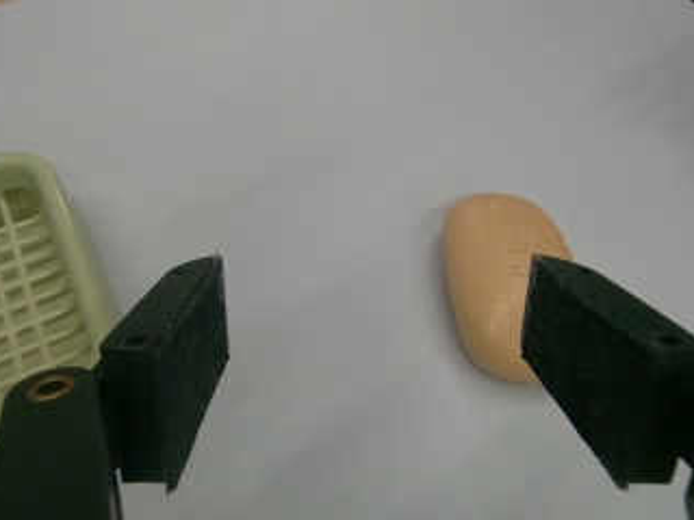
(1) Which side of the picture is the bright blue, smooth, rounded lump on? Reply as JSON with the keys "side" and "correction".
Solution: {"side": "right", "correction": "The smooth, rounded lump is light orange, not bright blue."}
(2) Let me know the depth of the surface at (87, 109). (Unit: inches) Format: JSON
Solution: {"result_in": 9.9}
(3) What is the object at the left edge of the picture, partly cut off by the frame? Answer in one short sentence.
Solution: It is a pale green plastic basket.
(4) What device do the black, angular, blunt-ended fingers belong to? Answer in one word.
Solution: Gripper
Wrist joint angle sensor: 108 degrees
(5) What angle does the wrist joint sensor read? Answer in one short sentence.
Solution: The wrist joint sensor reads 108 degrees.
